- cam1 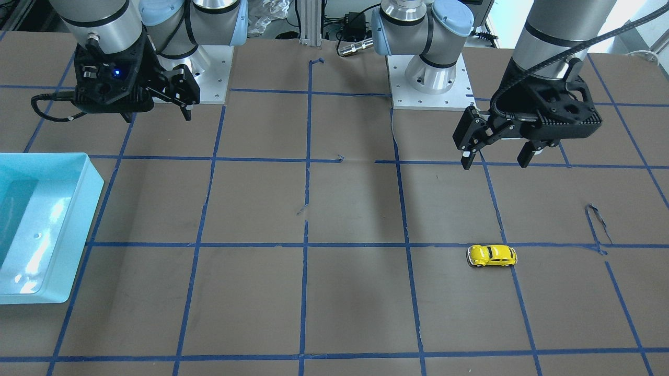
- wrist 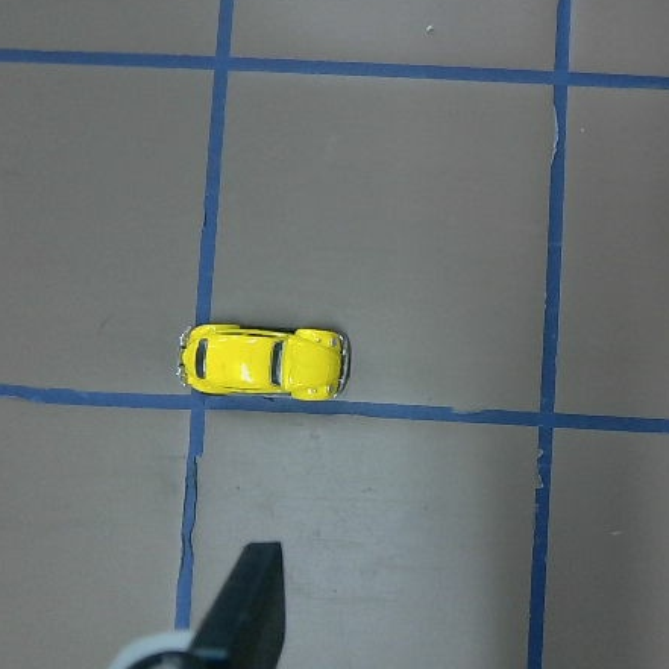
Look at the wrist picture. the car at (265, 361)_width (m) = 0.042
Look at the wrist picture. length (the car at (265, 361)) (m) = 0.110
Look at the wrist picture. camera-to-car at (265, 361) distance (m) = 0.453
